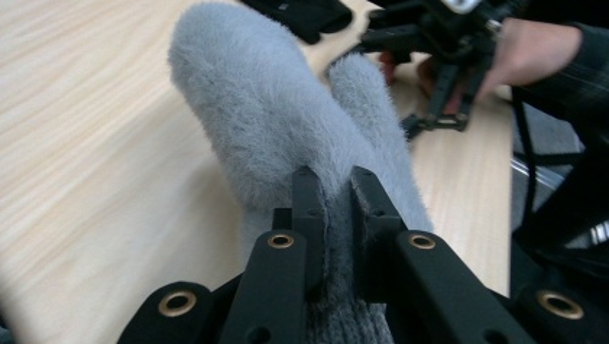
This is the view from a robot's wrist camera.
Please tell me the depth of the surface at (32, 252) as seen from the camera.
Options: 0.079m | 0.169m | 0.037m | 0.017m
0.169m
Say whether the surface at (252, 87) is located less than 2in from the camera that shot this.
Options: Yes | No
No
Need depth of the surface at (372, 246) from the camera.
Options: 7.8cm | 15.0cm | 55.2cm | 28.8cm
7.8cm
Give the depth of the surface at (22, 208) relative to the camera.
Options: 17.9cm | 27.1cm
17.9cm
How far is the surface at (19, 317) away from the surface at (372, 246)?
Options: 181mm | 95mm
181mm
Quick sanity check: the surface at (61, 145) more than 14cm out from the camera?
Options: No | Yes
Yes
